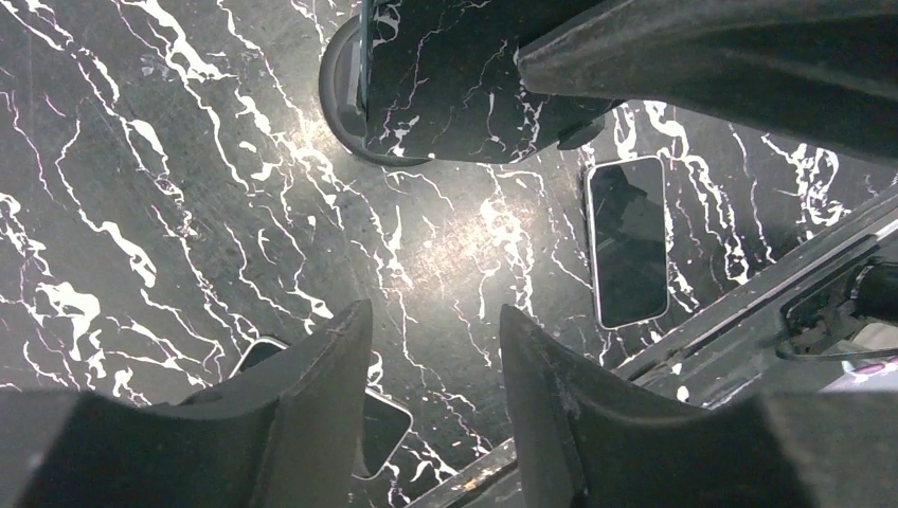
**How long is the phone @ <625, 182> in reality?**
About 0.146 m

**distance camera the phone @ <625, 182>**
About 0.391 m

